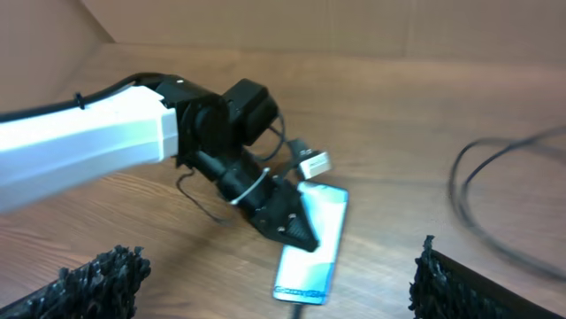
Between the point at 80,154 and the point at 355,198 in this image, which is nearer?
the point at 80,154

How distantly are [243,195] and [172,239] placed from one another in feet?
0.75

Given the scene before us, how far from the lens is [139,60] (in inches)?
31.05

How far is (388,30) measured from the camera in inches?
21.18

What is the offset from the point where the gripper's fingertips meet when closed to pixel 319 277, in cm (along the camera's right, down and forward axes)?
(5.2, 12.3, 28.3)

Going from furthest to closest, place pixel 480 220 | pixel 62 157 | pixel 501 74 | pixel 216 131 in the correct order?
pixel 501 74, pixel 480 220, pixel 216 131, pixel 62 157

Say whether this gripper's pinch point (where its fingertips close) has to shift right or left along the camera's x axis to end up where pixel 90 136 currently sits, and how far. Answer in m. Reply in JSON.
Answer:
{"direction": "left", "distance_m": 0.138}

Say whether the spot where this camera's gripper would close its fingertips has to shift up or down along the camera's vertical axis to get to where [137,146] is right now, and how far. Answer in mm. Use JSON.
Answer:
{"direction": "up", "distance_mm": 44}

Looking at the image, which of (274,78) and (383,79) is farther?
(274,78)

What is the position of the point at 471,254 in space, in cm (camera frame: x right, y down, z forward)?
(25.2, 12.7, 37.4)

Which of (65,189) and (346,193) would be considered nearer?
(65,189)

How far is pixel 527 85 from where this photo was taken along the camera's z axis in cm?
47.4

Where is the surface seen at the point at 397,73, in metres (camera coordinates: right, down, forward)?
(0.226, -0.162, 0.552)

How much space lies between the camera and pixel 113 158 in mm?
225

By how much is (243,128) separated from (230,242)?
0.21m

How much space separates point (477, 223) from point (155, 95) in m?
0.43

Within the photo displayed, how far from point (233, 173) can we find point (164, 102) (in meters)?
0.11

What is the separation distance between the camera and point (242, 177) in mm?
335

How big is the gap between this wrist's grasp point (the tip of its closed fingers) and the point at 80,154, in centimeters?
18.7

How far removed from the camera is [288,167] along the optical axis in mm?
378

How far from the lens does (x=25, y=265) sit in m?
0.54

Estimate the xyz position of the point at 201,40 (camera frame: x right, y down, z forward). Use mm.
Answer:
(-202, -300, 729)

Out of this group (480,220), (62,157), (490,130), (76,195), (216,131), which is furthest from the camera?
(76,195)

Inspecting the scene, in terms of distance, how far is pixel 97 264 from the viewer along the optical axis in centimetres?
7.6

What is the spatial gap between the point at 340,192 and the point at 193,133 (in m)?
0.23

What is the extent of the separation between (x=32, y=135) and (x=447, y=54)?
0.62 m

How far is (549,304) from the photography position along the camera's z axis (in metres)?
0.33
